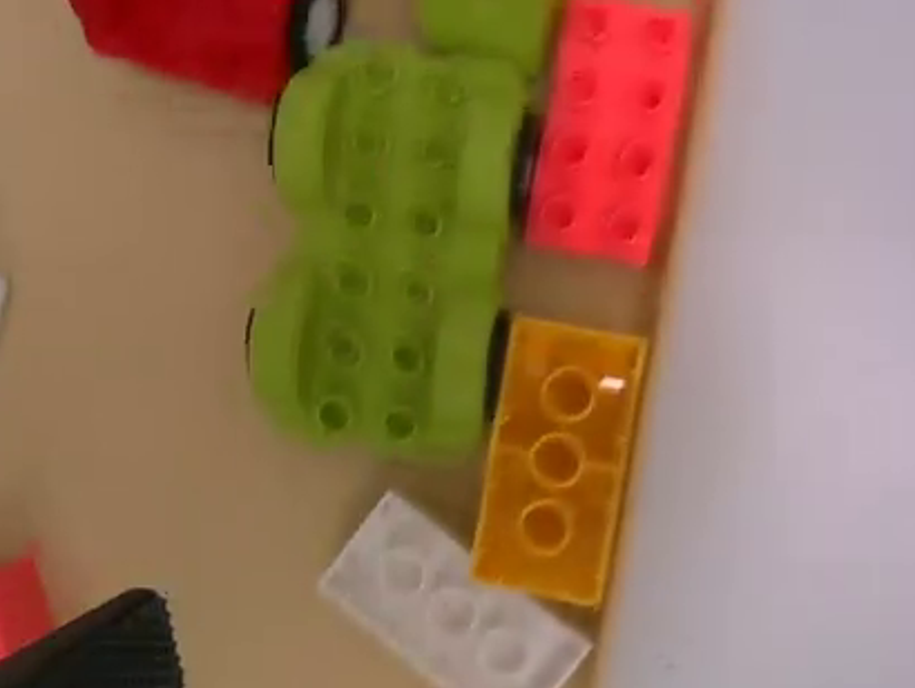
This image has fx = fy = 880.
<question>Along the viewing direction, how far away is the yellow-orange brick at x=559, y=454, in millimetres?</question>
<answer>about 204 mm</answer>
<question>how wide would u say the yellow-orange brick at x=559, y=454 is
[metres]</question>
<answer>about 0.033 m</answer>
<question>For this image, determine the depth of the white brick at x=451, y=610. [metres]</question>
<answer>about 0.218 m</answer>
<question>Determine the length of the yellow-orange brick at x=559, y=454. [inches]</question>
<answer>about 2.5 in</answer>
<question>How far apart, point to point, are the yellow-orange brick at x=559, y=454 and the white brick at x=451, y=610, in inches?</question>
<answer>about 2.0 in</answer>
